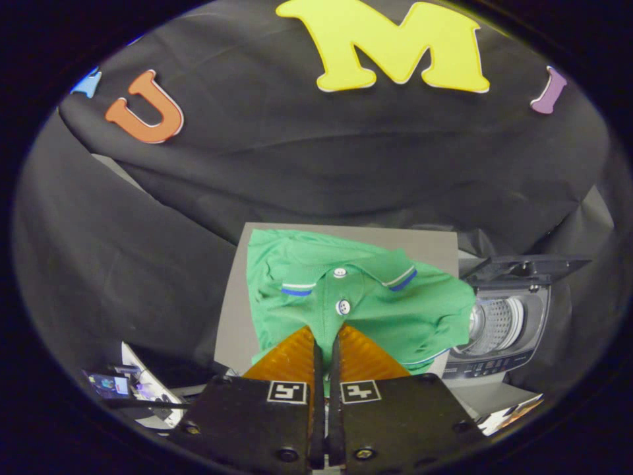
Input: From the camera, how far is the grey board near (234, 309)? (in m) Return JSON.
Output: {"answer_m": 0.323}
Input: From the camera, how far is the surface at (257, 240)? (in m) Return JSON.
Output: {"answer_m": 0.348}
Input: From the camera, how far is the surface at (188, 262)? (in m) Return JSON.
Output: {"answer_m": 0.924}
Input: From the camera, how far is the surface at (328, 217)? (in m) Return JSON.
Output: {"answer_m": 1.030}
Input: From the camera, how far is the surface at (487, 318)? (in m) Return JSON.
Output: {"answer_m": 0.565}
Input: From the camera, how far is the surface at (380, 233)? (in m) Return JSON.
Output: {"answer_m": 0.310}
